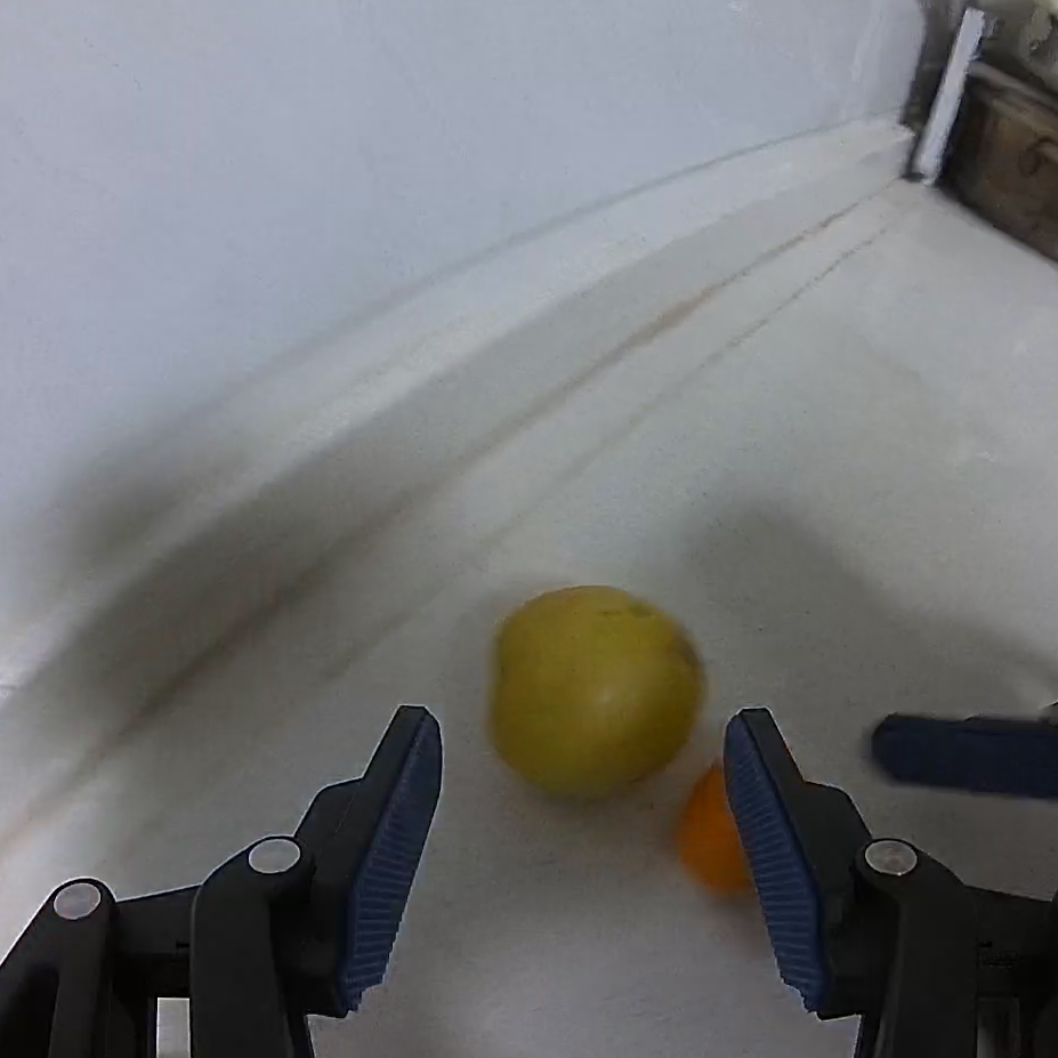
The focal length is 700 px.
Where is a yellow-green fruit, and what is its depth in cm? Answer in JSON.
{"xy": [594, 685], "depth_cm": 13.7}
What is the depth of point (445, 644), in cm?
18.9
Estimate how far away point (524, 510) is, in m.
0.221
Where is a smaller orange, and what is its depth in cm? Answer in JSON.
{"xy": [715, 859], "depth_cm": 13.8}
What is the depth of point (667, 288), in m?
0.275
